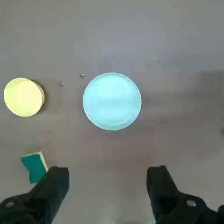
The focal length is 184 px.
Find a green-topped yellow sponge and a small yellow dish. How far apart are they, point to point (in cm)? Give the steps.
Green-topped yellow sponge: pixel (33, 166), depth ≈ 62.4 cm
Small yellow dish: pixel (24, 97), depth ≈ 59.1 cm
Offset across the image ≈ 23.5 cm
Depth offset = 62.4 − 59.1 = 3.3 cm
Distance = √(offset across the image² + depth offset²) = √(23.5² + 3.3²) = 23.7 cm
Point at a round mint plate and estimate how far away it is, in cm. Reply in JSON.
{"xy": [112, 101], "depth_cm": 59.0}
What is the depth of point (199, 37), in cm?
54.4
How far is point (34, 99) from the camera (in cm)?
59.2
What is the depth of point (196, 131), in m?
0.611
